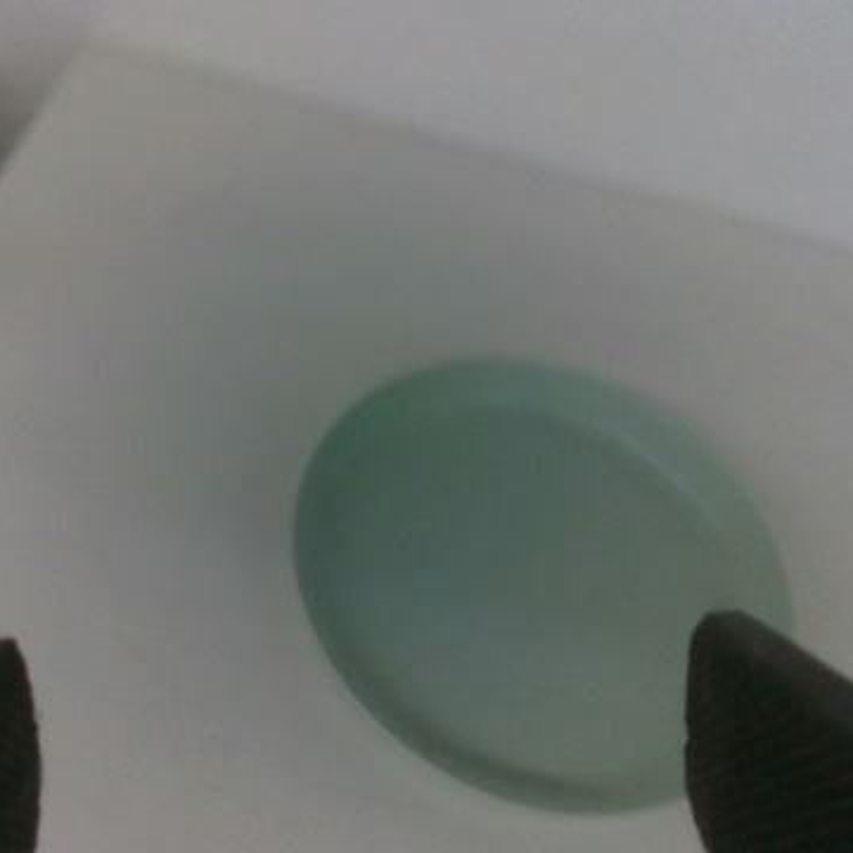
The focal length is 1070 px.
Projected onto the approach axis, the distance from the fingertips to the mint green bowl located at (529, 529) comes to 26 centimeters.
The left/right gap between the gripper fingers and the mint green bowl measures 7 centimeters right.
